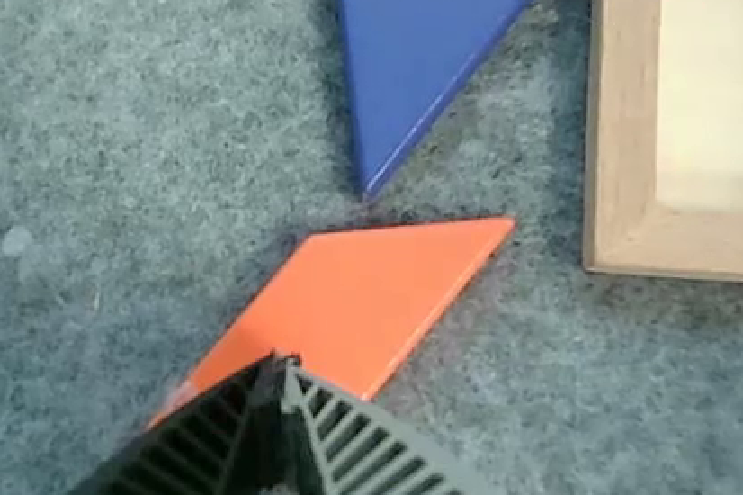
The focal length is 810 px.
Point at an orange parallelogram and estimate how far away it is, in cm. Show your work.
Pixel: (353, 301)
Endpoints: (292, 256), (407, 353)
Apparent size = sqrt((407 - 292)**2 + (353 - 256)**2) = 150 px
Real size ~ 2.5 cm
Depth = focal length * real size / apparent size = 810 * 2.5 / 150 = 13.5 cm
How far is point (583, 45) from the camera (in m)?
0.144
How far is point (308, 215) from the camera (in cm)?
14.4
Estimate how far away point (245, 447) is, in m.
0.109
